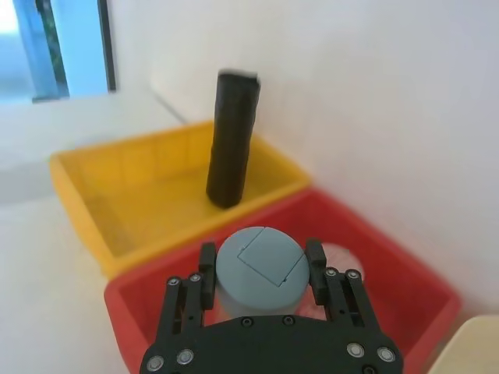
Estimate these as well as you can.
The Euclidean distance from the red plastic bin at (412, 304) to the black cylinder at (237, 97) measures 25.5 cm.
